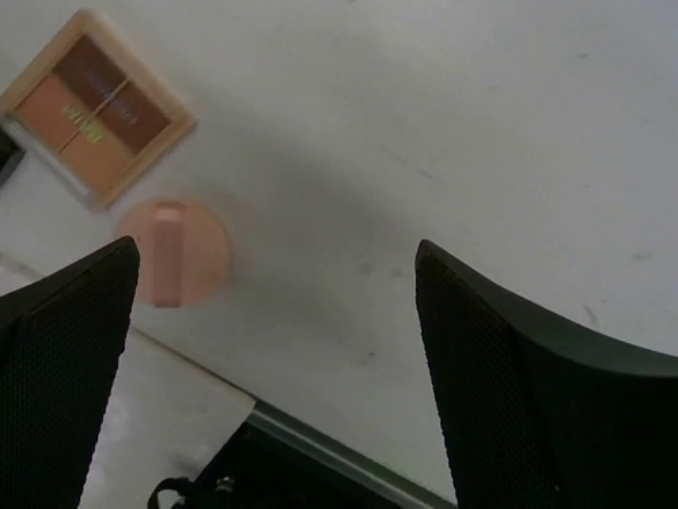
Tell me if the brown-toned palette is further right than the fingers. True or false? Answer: false
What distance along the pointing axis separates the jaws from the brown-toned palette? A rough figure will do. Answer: I'd say 4 inches.
